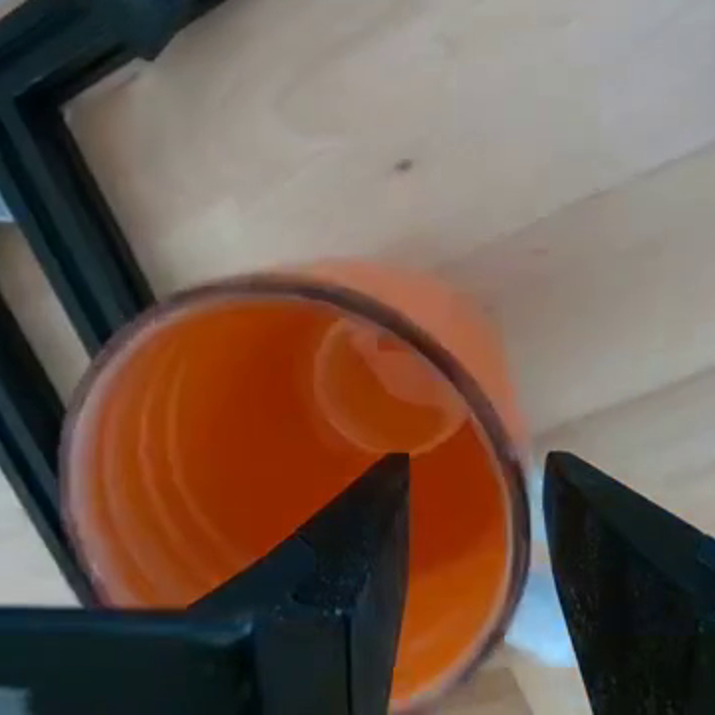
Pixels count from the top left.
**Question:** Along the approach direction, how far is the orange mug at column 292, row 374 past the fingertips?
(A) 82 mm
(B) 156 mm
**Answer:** A

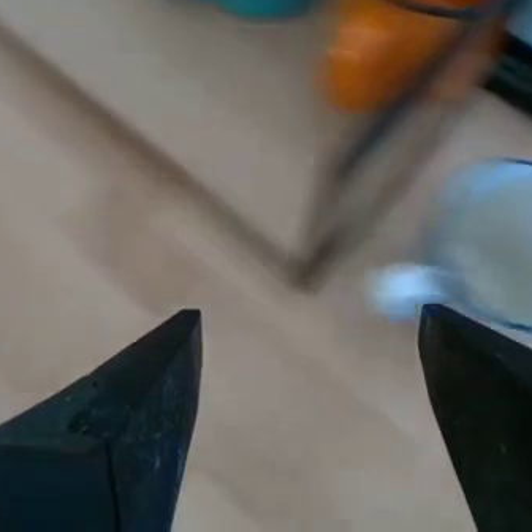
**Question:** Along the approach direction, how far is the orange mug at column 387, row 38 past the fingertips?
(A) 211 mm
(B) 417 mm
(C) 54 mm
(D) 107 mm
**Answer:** A

